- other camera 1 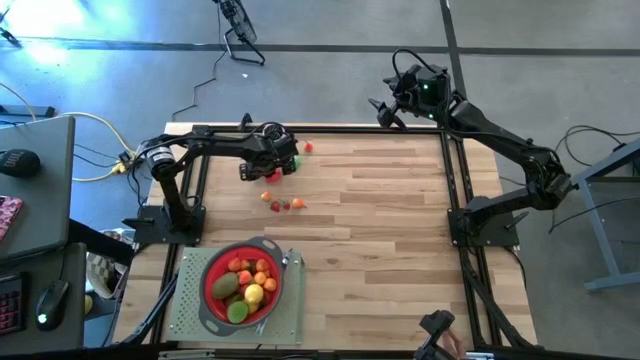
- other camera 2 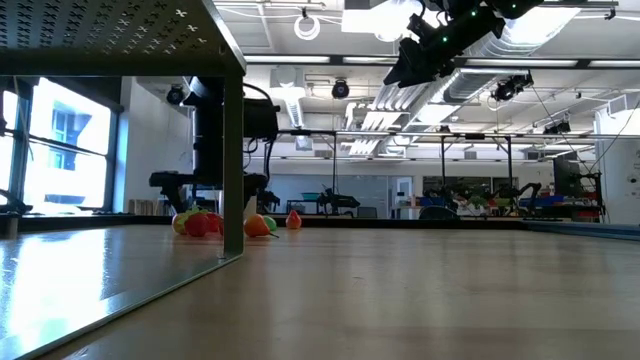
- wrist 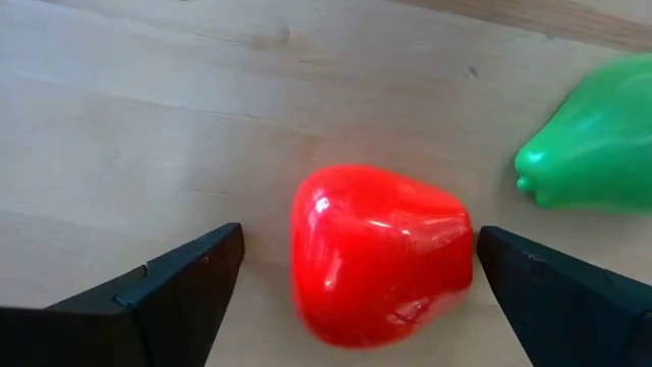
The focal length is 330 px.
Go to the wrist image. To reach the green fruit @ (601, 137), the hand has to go right.
